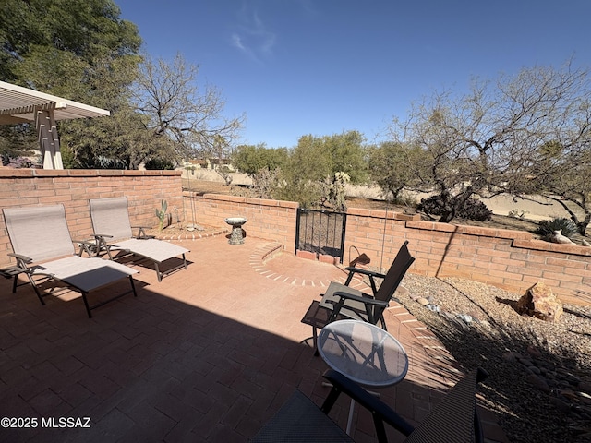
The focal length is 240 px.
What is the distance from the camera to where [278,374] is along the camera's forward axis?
88.3 inches

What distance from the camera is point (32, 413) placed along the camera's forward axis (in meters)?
1.78

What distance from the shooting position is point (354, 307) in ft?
8.52

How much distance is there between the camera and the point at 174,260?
485 cm

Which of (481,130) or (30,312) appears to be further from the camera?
(481,130)

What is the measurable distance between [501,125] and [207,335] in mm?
9418

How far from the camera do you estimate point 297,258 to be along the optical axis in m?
5.46

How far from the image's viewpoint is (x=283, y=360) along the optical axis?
2.41 meters

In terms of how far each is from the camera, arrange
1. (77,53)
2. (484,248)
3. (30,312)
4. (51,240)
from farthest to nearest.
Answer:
(77,53), (484,248), (51,240), (30,312)

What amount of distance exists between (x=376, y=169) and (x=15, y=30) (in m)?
18.9

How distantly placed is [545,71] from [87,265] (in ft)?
36.3

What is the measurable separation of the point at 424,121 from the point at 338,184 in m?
4.64

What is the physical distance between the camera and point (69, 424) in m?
1.73

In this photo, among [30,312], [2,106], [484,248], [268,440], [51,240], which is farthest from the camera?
[2,106]

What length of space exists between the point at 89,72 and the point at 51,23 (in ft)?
10.6

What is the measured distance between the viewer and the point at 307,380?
218 centimetres

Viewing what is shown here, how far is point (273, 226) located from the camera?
19.6 feet

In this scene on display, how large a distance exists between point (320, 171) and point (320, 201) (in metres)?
1.67

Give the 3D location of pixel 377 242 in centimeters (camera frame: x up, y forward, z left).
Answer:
(-44, 510, -171)

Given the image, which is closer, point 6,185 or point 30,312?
point 30,312

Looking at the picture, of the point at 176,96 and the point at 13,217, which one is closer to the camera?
the point at 13,217

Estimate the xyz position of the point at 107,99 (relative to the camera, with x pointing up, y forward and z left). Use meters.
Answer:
(5.27, 10.48, 8.09)

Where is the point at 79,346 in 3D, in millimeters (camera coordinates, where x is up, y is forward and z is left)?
(-1266, 2463, 2182)
